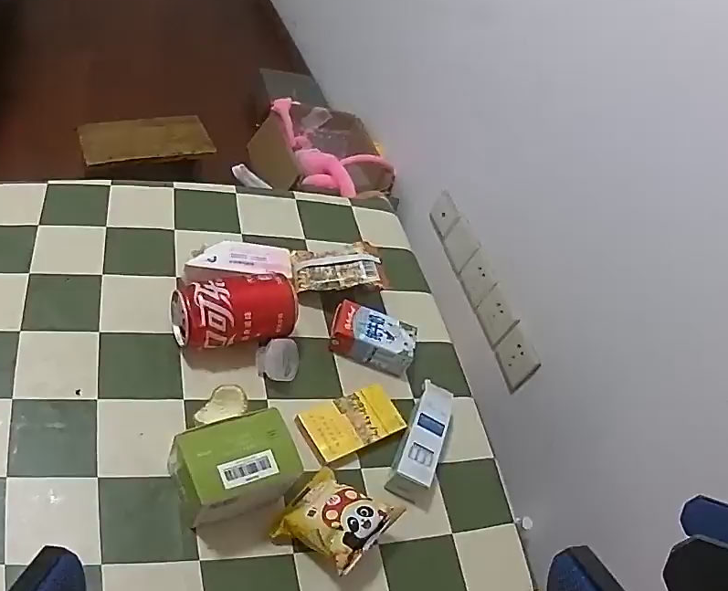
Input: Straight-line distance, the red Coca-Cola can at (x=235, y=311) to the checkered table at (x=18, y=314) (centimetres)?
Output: That's roughly 22.1 cm.
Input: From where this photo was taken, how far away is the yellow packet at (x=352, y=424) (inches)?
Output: Roughly 20.7 in from the viewpoint.
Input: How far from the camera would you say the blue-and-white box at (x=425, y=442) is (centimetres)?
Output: It's about 51.8 cm away.
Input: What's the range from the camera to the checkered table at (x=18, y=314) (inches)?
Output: That's 18.8 in.
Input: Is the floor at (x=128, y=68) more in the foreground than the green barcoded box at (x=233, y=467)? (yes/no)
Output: no
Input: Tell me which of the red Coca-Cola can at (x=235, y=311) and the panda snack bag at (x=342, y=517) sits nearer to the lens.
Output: Going with the panda snack bag.
